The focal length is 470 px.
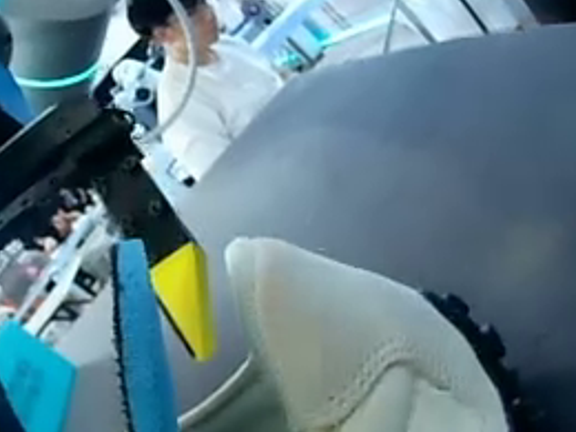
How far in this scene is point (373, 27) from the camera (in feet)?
12.40

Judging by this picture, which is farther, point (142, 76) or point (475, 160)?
point (142, 76)

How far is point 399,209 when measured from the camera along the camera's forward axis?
1.036 ft

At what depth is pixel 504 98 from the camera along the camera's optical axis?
30.9 cm

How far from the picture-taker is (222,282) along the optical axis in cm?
46.1

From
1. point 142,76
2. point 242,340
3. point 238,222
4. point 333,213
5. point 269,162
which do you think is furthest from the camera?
point 142,76

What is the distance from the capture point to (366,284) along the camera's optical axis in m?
0.11

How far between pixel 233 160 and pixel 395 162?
0.49 m

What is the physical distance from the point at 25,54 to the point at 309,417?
313 mm

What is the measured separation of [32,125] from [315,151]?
391mm

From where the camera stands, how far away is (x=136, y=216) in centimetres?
15.9

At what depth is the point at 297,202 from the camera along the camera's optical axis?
46.2 cm

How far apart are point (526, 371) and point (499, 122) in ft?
0.61

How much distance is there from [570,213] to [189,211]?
68.3cm

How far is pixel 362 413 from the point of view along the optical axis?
0.09 m

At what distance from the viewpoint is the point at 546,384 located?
0.491ft

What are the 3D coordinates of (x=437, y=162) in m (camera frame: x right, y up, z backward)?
(0.107, 0.040, -0.320)

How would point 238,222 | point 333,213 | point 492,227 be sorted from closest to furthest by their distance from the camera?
point 492,227 → point 333,213 → point 238,222

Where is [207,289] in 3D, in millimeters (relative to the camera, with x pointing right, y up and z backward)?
(-27, -25, -155)

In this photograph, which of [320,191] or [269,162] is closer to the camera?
[320,191]

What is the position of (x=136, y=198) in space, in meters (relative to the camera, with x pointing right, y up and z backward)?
(-0.053, 0.007, -0.161)

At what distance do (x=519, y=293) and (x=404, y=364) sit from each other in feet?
0.42

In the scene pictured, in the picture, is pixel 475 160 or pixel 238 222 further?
pixel 238 222
